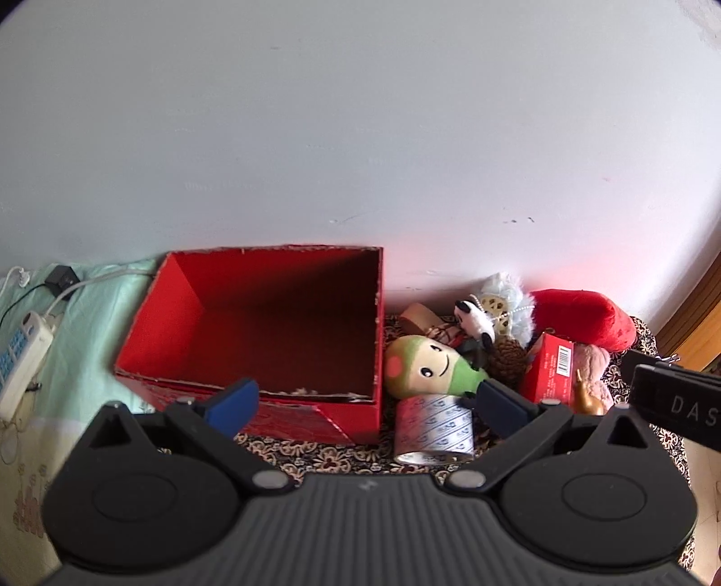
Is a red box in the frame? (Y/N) Y.
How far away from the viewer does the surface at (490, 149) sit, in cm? About 29.2 centimetres from the camera.
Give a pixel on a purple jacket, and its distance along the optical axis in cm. The camera can't see the purple jacket from here.
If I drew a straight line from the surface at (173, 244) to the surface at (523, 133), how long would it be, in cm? It comes to 44.5 centimetres.
